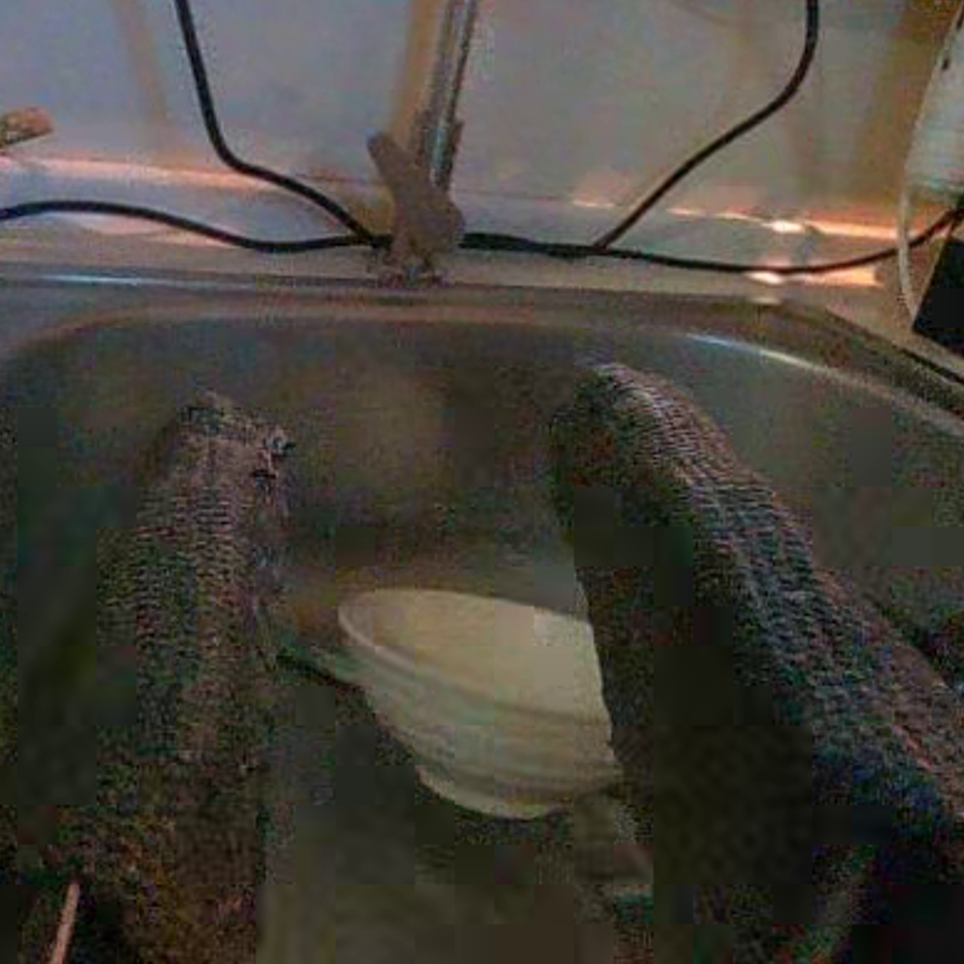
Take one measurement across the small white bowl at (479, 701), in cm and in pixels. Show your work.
Physical size ≈ 10.7 cm
Endpoints: (459, 595), (502, 817)
Apparent size = √((502 - 459)² + (817 - 595)²) = 226 px
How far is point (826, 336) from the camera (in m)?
0.582
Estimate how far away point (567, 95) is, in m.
0.592
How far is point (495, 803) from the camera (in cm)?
41.5
